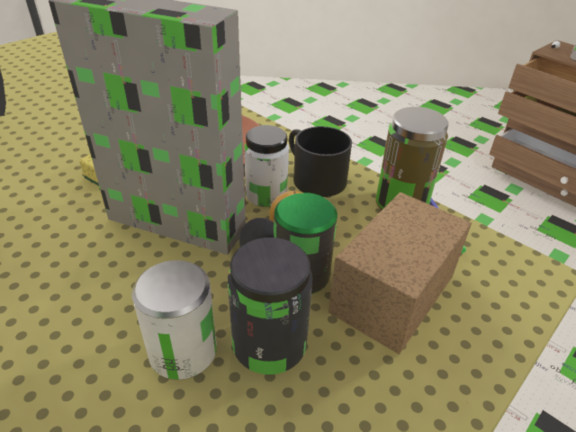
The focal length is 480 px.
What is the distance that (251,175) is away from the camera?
699 mm

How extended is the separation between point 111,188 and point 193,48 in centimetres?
26.4

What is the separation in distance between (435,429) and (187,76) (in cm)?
43.6

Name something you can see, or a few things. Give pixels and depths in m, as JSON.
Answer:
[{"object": "mug", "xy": [319, 166], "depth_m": 0.723}, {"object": "box", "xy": [160, 112], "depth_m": 0.545}, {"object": "can", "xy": [175, 319], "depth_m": 0.441}, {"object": "jar", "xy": [412, 155], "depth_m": 0.645}]

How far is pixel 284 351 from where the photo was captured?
48.8 centimetres

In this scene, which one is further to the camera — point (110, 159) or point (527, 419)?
point (527, 419)

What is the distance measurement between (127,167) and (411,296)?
386mm

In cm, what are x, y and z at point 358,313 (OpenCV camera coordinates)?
(8.0, 11.1, 54.6)

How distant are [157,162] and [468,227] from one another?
38.3cm

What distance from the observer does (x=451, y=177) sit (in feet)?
7.534

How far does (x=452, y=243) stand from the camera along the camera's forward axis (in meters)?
0.543

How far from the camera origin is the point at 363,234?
0.551 metres

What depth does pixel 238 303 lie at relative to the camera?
454 millimetres

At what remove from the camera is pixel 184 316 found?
44.3cm

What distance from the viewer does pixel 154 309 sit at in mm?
440

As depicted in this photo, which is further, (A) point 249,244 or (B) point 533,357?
(B) point 533,357

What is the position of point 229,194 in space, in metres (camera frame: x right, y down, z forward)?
(-0.074, -0.027, 0.603)

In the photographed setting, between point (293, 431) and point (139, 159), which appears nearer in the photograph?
point (293, 431)
